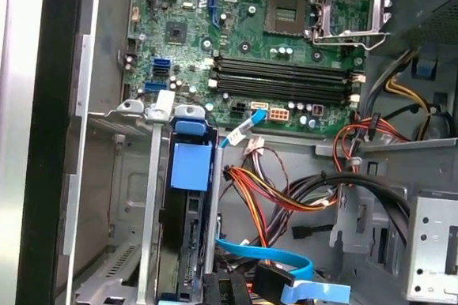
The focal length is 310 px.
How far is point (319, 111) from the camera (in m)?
0.32
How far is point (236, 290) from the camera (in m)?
0.13
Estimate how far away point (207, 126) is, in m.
0.18
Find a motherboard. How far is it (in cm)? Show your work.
Position in the image: (223, 41)
Endpoints: (128, 44), (363, 56)
Size in pixels = sqrt((363 - 128)^2 + (56 - 44)^2) = 235 px
Real size: about 24.4 cm
Depth = focal length * real size / size in pixels = 310 * 24.4 / 235 = 32.2 cm
